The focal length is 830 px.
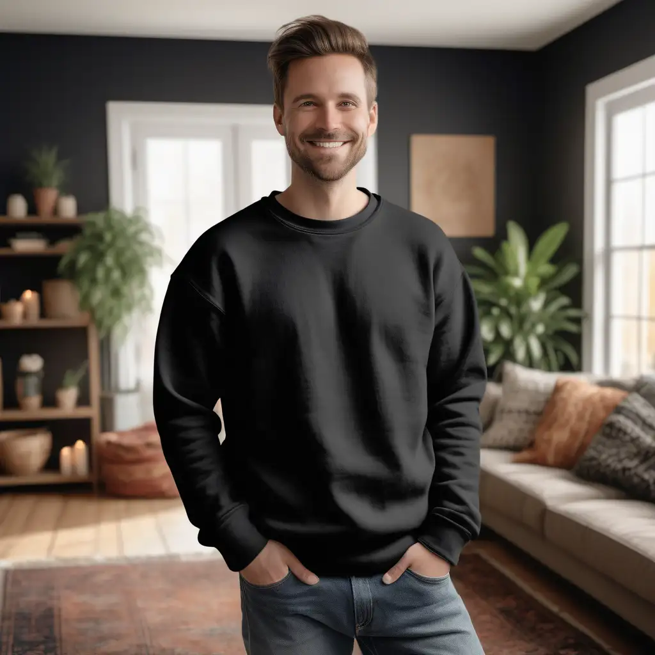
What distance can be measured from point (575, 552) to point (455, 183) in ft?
10.4

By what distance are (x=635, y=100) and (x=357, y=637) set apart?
13.3ft

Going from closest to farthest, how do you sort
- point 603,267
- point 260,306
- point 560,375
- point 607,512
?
point 260,306, point 607,512, point 560,375, point 603,267

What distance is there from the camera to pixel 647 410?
337cm

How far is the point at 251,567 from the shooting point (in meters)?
1.25

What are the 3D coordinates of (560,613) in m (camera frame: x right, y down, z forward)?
(0.86, 1.05, 3.07)

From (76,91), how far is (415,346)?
4513 millimetres

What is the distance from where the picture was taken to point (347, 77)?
1261 mm

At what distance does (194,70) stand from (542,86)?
2331mm

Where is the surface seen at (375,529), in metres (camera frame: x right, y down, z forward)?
(0.07, 0.30, 1.25)

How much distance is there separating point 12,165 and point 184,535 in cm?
256

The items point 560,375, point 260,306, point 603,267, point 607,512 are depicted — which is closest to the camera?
point 260,306

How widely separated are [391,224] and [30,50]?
4547 millimetres

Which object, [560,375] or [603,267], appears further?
[603,267]

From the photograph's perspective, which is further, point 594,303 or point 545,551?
point 594,303

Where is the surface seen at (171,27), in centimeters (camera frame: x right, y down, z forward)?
(-95, -182, 507)

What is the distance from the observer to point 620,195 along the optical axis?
15.9 ft

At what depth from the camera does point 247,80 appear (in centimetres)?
538

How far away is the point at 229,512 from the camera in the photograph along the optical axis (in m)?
1.25

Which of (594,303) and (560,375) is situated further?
(594,303)

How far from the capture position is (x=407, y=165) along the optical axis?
5.61 meters

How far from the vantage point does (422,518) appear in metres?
1.32

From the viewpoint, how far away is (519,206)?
5754 millimetres
